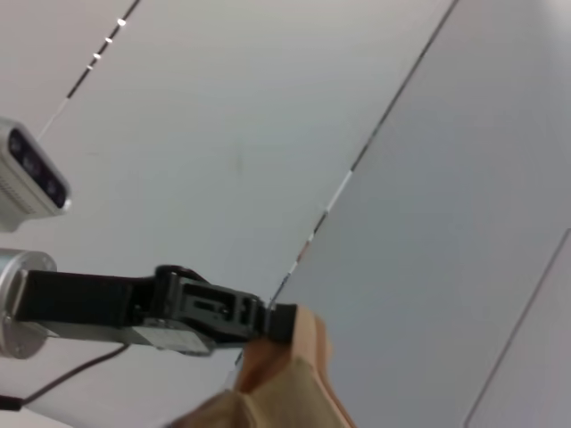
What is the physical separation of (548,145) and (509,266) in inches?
5.50

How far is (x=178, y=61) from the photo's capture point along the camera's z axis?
29.13 inches

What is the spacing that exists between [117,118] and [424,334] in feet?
1.564

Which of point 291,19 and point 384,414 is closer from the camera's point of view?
point 384,414

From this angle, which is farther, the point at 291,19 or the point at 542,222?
the point at 291,19

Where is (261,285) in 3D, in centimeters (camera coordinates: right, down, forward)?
(-4.3, 10.3, 78.4)

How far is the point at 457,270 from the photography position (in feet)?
1.992

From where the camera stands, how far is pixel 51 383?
703 millimetres

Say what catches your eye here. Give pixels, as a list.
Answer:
- bag (294, 384)

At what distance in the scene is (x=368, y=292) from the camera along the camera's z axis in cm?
66.5

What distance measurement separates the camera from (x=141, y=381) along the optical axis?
0.746 metres

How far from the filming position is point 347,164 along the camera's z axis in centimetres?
78.1

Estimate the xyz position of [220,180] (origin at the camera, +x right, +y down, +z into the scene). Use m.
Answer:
(-0.100, -0.049, 0.768)

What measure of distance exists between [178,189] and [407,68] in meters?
0.363

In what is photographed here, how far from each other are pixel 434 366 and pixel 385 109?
0.358 meters

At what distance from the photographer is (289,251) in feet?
2.588

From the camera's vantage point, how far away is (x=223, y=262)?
777 mm
